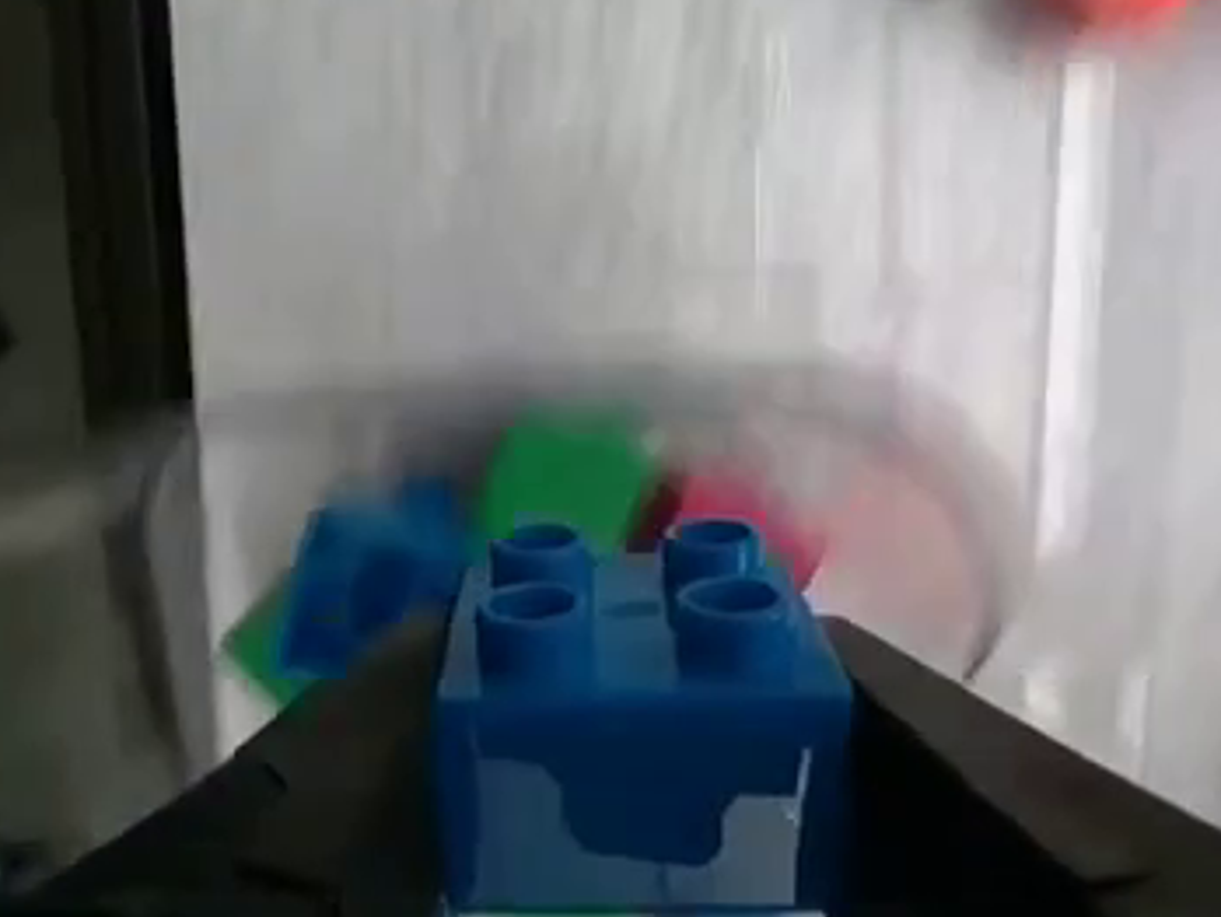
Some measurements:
How far does the small blue square block at (641,684) lie from the point of view of this shot?
A. 11.4 inches
B. 3.2 inches
C. 6.1 inches
B. 3.2 inches
For my lab report, what is the width of the small blue square block at (641,684)?
A. 1.2 inches
B. 0.2 inches
C. 0.3 inches
D. 0.6 inches
A. 1.2 inches
